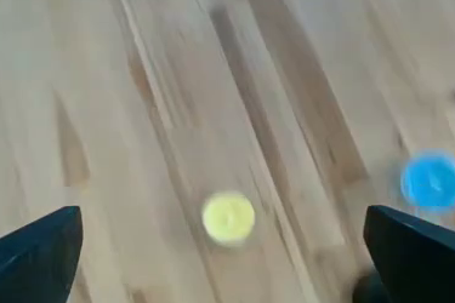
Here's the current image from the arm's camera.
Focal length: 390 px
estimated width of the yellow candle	4.9 centimeters
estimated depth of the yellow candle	36.4 centimeters
